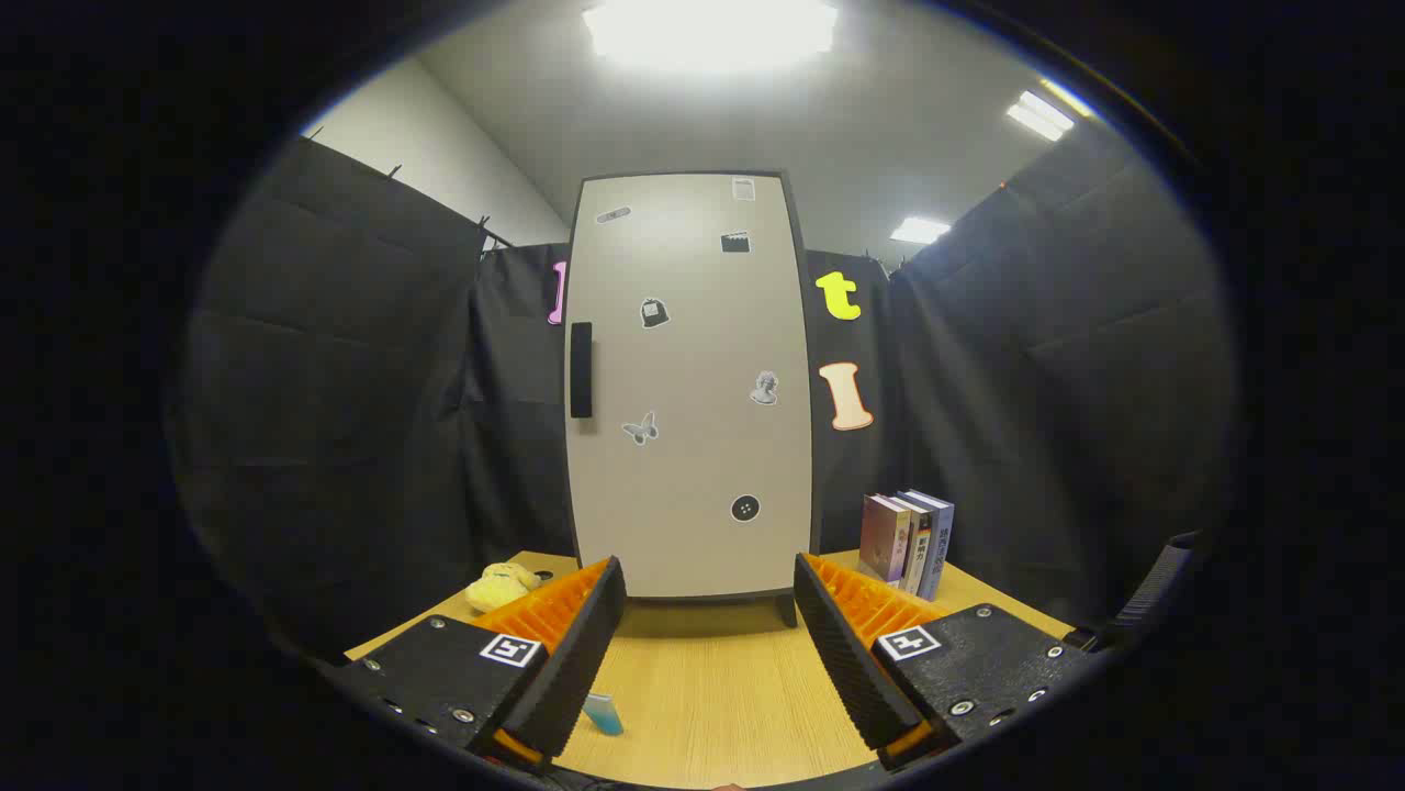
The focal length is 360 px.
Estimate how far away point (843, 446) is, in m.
1.275
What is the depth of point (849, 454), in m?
1.270
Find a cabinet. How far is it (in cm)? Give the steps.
Pixel: (690, 383)
Edges: (566, 386), (810, 386)
Apparent size = 810 - 566 = 244 px
True size ≈ 35.1 cm
Distance from the camera = focal length · true size / apparent size = 360 · 35.1 / 244 = 51.8 cm
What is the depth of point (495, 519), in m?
1.141
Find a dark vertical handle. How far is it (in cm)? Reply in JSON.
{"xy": [582, 369], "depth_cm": 48.9}
